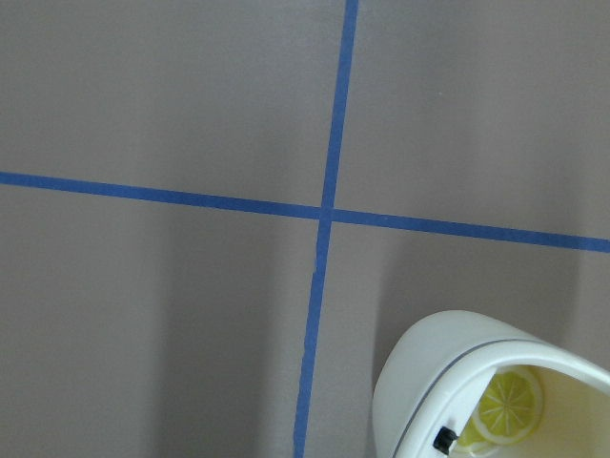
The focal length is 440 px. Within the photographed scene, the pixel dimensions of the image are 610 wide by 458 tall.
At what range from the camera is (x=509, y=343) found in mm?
216

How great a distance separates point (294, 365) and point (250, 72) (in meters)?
0.238

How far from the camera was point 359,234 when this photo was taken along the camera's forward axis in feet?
1.149

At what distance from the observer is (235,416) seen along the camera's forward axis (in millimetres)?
355

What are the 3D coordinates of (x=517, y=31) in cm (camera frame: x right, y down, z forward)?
(16.5, -15.3, 34.4)

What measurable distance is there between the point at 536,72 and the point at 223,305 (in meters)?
0.307

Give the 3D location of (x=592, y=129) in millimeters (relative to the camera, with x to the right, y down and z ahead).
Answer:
(222, -76, 341)

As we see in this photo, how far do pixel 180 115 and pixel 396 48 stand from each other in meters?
0.181

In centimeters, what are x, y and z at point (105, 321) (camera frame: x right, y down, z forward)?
(-16.4, 7.6, 36.1)

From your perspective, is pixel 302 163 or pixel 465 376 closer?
pixel 465 376

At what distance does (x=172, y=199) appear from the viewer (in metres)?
0.358

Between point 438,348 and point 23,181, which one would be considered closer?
point 438,348

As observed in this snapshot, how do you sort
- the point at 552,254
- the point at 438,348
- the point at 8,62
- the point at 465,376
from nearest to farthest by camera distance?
the point at 465,376 < the point at 438,348 < the point at 552,254 < the point at 8,62

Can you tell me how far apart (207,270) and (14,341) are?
6.79 inches

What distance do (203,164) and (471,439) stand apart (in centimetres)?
29.7

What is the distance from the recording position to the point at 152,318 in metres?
0.359

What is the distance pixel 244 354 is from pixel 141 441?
0.365ft

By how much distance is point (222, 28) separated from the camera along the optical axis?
1.167 feet

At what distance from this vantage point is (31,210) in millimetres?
364

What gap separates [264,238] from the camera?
354 mm

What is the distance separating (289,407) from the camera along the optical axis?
1.157 feet

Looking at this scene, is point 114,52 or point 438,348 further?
point 114,52

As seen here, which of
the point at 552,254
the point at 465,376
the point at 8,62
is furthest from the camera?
the point at 8,62
